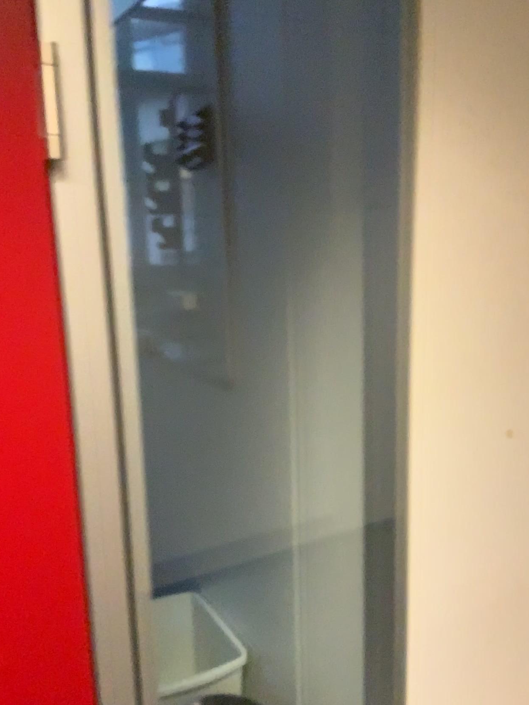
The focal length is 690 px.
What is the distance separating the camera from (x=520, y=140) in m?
1.14

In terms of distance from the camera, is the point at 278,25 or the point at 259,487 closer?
the point at 278,25

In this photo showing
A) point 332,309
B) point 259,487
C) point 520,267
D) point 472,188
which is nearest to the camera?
point 472,188

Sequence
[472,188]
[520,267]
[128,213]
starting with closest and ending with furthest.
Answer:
[472,188] → [520,267] → [128,213]

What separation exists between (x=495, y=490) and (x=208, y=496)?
3.13ft

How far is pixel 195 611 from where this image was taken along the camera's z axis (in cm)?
212

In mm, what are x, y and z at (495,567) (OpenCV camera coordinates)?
(428, 399, 1267)

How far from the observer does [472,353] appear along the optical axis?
1.15 meters

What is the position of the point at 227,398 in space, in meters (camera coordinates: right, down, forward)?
(-0.09, 0.12, 1.77)

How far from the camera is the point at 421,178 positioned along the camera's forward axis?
1041 millimetres

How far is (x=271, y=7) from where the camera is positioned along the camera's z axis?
139 cm

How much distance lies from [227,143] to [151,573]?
1480 millimetres

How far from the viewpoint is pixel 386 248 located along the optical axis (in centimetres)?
106

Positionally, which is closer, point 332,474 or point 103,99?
point 103,99

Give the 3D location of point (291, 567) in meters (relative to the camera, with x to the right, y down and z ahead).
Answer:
(0.06, 0.50, 1.59)

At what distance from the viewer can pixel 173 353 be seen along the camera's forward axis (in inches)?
80.4

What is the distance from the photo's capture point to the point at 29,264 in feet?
2.53

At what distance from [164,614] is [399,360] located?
1.47 meters

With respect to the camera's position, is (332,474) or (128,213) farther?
(128,213)

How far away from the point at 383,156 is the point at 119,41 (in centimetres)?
132

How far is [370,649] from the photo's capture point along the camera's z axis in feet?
3.98

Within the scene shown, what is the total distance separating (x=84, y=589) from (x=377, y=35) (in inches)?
35.0

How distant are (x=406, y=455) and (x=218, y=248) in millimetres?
799
